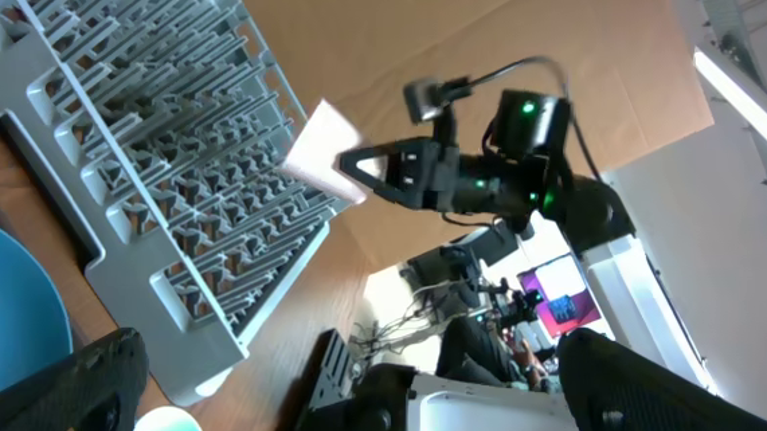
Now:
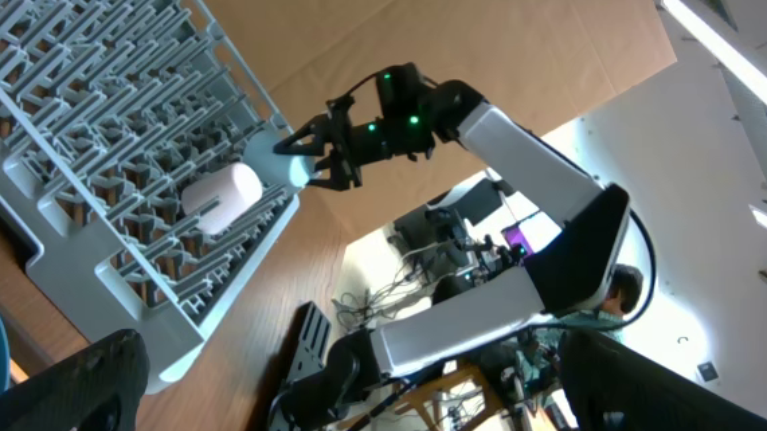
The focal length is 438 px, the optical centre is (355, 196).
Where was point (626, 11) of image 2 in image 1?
[665, 71]
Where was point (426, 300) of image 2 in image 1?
[435, 338]
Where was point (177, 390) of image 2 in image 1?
[208, 404]
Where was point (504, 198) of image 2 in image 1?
[520, 241]
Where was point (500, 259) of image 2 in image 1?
[514, 303]
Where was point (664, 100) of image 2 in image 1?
[691, 158]
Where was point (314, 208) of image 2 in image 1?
[342, 237]
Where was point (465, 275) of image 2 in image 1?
[477, 317]
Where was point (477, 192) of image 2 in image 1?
[494, 233]
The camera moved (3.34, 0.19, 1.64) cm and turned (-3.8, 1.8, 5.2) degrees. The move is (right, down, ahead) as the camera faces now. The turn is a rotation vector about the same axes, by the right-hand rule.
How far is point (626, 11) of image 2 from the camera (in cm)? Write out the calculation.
In image 1: (665, 71)
Lens distortion: small
Without the rotation = (665, 71) rotated by (3.8, -1.8, -5.2) degrees = (638, 15)
Shift in x = 638 - 626 = 12 px
Pixels from centre = 638 - 355 = 283 px
Depth = (focal length * move right - pixels from centre * move ahead) / shift = (438 * 3.34 - 283 * 1.64) / 12 = (1462.92 - 464.12) / 12 = 998.8 / 12 = 83.2 cm
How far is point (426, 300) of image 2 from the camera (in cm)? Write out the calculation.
In image 1: (435, 338)
Lens distortion: small
Without the rotation = (435, 338) rotated by (3.8, -1.8, -5.2) degrees = (430, 299)
Shift in x = 430 - 426 = 4 px, too small to triangulate
Depth by eye ≈ 315.4 cm
